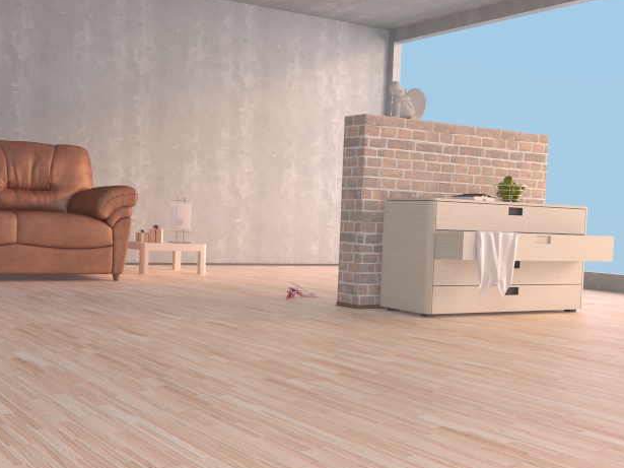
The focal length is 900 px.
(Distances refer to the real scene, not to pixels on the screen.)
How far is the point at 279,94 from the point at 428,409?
6.73 metres

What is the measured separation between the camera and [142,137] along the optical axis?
8.06m

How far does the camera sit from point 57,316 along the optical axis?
159 inches

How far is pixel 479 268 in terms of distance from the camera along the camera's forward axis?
14.6ft

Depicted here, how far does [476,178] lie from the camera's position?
532 cm

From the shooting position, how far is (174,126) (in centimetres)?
822

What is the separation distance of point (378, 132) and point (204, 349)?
210cm

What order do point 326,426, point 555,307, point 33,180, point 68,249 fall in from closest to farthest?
point 326,426, point 555,307, point 68,249, point 33,180

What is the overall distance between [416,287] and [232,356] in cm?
176

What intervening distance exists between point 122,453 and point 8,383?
812 mm

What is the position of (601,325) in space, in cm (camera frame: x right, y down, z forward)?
(147, 46, 454)

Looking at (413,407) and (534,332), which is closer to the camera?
(413,407)

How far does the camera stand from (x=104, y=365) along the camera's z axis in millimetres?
2806

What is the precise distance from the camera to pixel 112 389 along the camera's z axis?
8.02ft

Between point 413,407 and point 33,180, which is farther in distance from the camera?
point 33,180

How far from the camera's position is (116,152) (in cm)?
793

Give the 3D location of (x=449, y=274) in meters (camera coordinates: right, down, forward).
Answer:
(0.71, 0.21, 4.64)

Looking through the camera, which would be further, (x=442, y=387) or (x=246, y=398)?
(x=442, y=387)

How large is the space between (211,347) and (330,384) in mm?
759

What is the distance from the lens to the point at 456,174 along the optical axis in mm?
5234

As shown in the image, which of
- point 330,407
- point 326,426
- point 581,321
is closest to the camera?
point 326,426

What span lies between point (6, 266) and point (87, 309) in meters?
1.62

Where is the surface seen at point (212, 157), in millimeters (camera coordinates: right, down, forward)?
(-927, -708, 8428)
